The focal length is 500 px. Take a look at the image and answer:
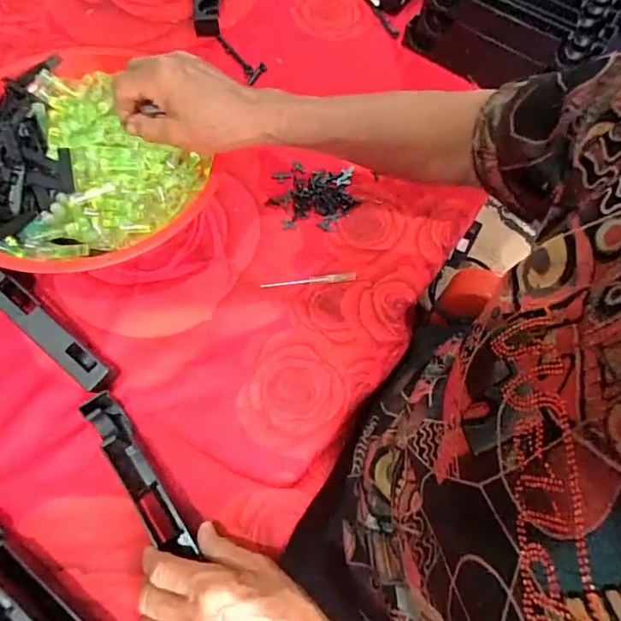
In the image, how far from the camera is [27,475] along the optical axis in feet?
1.259

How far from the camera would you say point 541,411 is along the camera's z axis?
9.20 inches

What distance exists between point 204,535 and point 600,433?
0.264 meters

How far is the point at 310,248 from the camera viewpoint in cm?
49.7

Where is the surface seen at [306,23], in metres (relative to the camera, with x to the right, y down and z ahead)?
(-0.005, -0.370, 0.649)

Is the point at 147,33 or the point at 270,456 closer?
the point at 270,456

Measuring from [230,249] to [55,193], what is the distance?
159 millimetres

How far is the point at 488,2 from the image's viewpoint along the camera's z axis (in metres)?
0.540

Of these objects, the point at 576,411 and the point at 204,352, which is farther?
the point at 204,352

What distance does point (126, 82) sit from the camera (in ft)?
1.230

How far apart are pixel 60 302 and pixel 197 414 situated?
0.160 meters

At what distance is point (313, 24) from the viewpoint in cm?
64.8

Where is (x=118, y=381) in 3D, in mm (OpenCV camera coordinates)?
(-158, 59, 414)

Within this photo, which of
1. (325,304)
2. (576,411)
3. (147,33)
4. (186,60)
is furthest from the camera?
(147,33)

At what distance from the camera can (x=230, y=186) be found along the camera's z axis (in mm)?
528

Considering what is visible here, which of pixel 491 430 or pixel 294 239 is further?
pixel 294 239

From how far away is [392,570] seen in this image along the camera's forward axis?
0.375 meters

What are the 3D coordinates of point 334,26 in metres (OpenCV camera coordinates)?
(0.031, -0.363, 0.644)

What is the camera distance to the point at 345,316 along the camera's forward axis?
0.461m

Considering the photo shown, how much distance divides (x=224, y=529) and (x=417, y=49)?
577 mm

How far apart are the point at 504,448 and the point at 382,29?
0.578 m

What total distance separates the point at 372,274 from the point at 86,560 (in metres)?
0.333

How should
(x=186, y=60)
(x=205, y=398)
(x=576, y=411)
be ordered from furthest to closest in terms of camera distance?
1. (x=205, y=398)
2. (x=186, y=60)
3. (x=576, y=411)
